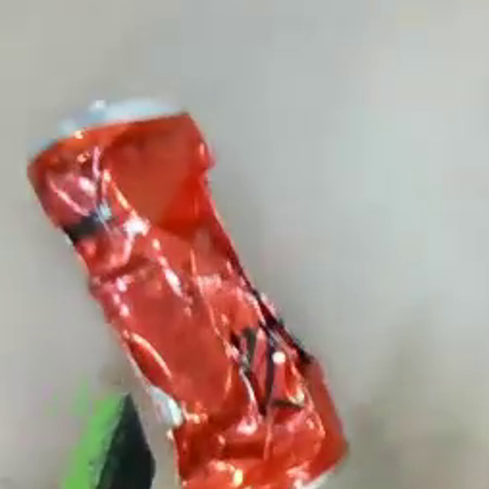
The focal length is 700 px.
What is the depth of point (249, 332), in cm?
19.6
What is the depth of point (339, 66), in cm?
24.1
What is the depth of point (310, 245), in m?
0.24
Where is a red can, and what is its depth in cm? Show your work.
Location: (193, 316)
Edge pixels: (120, 338), (248, 275)
Size in pixels = sqrt((248 - 120)**2 + (338 - 275)**2) = 143 px
Real size ~ 4.3 cm
Distance from the camera = focal length * real size / size in pixels = 700 * 4.3 / 143 = 21.0 cm
